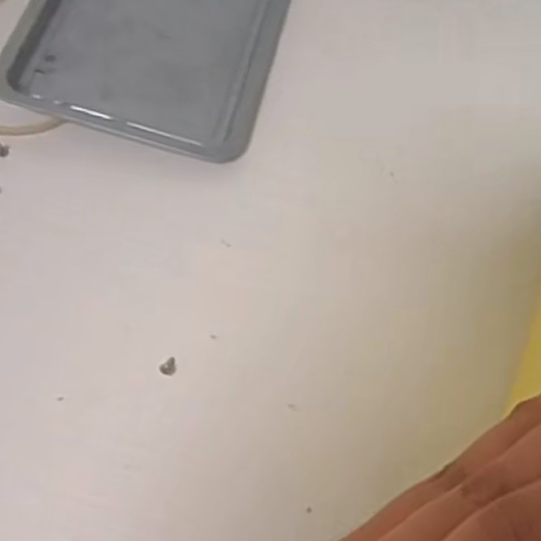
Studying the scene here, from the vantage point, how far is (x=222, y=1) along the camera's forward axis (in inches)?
16.79

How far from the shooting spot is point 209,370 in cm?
32.5

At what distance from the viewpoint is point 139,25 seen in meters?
0.409

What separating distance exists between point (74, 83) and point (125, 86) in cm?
2.6

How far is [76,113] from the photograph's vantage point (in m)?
0.372

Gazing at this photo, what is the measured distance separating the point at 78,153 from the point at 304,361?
0.155m

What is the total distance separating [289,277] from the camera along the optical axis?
349 mm

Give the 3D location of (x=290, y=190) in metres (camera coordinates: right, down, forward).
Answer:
(0.010, -0.041, 0.371)

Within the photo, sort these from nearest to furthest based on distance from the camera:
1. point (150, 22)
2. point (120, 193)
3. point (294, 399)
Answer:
point (294, 399) → point (120, 193) → point (150, 22)

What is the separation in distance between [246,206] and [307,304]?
0.059m

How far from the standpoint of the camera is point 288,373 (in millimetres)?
327

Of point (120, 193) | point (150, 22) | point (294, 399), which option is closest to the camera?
point (294, 399)

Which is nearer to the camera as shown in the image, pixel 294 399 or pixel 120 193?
pixel 294 399

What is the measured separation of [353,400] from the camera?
0.323 metres

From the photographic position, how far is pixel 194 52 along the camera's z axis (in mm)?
409

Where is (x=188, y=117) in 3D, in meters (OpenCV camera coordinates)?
(-0.044, -0.081, 0.386)

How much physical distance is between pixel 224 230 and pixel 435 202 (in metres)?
0.110

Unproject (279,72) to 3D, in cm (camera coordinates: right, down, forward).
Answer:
(0.5, -11.1, 40.8)

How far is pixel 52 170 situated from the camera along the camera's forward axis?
36.5cm

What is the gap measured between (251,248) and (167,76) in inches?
4.56

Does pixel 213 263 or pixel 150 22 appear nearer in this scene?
pixel 213 263

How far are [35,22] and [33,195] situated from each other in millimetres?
101

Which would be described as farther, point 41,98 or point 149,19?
point 149,19
